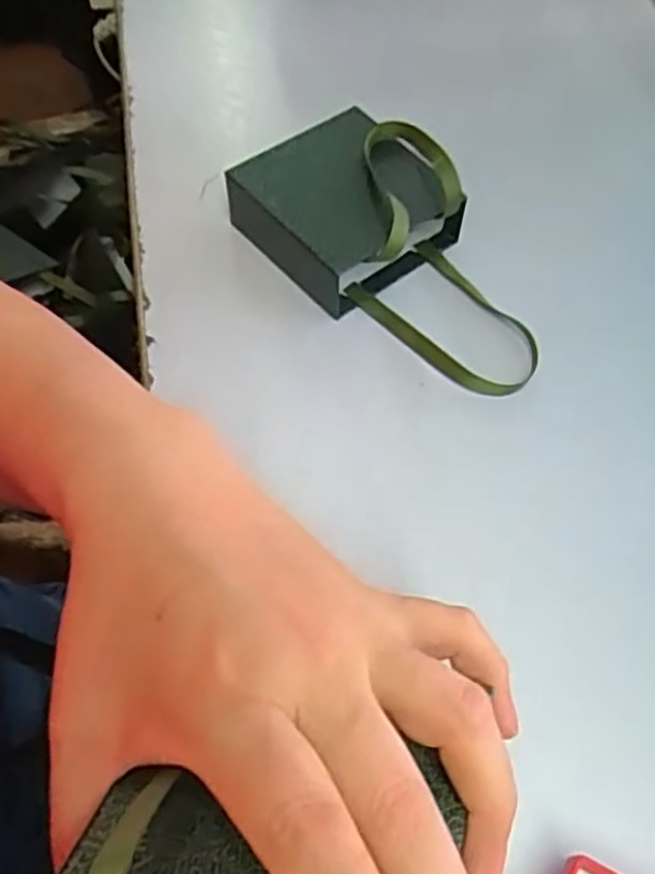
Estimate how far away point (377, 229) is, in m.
0.361
